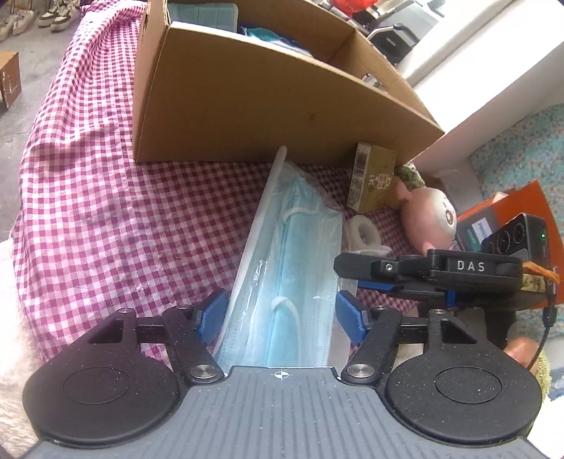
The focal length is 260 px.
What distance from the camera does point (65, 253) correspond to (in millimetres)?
123

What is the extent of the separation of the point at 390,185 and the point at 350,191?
0.055 meters

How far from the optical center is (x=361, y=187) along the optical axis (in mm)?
270

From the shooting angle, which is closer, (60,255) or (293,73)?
(60,255)

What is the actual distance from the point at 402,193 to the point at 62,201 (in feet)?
1.177

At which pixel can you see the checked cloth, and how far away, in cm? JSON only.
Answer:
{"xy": [106, 219], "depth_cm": 15.0}

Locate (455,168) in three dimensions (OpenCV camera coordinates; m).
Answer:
(0.996, -0.372, 1.264)

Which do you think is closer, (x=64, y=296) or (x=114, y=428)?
(x=114, y=428)

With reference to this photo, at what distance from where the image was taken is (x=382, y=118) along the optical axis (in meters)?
0.235

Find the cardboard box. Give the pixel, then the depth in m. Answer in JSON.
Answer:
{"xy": [247, 99], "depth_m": 0.163}

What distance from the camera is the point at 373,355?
0.223 feet

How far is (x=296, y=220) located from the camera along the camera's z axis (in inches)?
8.56

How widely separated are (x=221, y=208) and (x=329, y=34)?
418 millimetres

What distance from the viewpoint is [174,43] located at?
0.102 meters

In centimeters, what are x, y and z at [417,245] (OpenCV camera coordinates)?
(17.6, 1.6, 31.5)

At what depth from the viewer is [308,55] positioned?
33.4 cm

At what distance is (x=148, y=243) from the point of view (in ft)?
0.524

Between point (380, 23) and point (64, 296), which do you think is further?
point (380, 23)

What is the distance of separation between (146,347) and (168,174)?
0.420 ft
